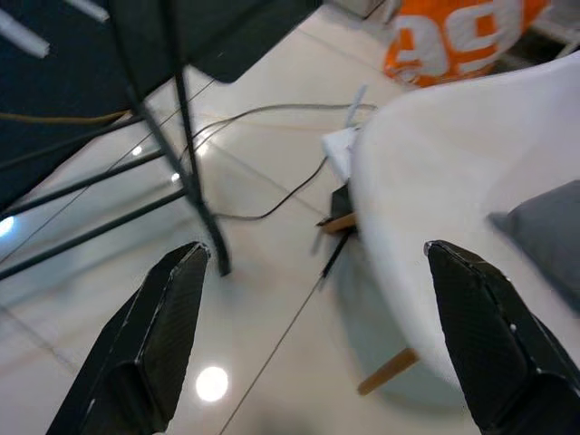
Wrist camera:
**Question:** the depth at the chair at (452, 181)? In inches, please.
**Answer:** 21.0

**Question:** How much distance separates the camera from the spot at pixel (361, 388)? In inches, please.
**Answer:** 30.9

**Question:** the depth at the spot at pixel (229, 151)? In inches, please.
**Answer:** 40.5

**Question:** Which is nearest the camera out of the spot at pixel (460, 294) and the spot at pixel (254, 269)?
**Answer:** spot at pixel (460, 294)

